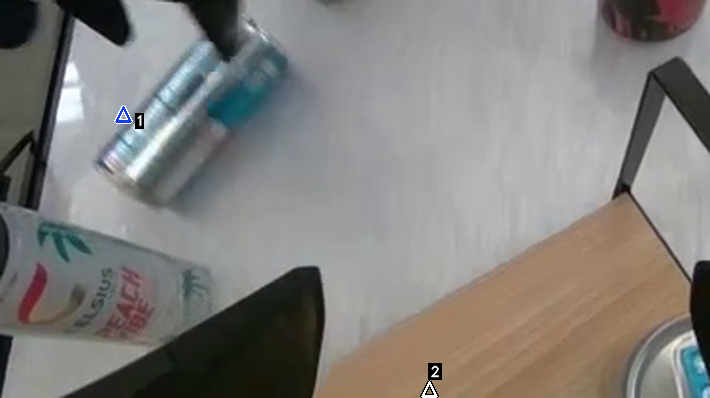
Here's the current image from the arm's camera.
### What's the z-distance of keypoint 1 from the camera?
0.485 meters

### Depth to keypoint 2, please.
0.301 meters

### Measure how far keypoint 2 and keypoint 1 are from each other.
0.318 meters

